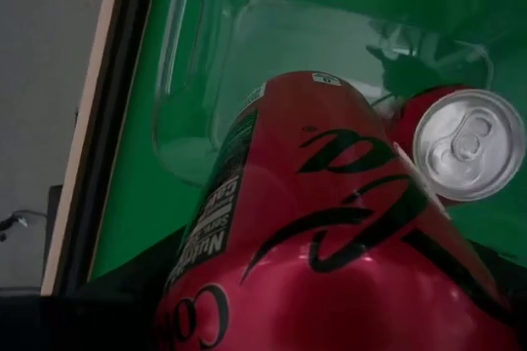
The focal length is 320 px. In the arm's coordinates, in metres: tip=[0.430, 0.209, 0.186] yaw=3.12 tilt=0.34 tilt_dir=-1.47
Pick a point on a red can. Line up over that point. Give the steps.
Red can: at (327, 264)
Where the gripper would land: (298, 233)
Gap right in the picture ≈ 0.003 m
Gap up in the picture ≈ 0.005 m, ignoring height (the point only appears below the landing spot because of the viewpoint)
Picture right, in the arm's axes = (cos(yaw), sin(yaw)) = (cos(3.12), sin(3.12)) = (-1.000, 0.022)
Picture up, in the arm's axes = (-sin(yaw), cos(yaw)) = (-0.022, -1.000)
Move = gap right × picture right + gap up × picture up = 0.003 × (-1.000, 0.022) + 0.005 × (-0.022, -1.000) = (-0.003, -0.005) m
New position = tip + move = (0.430, 0.209) + (-0.003, -0.005) = (0.427, 0.204) m
Length of the move = √((-0.003)² + (-0.005)²) = 0.006 m
Lined up to begin with (within 0.02 m)? 0.006 < 0.02, so yes
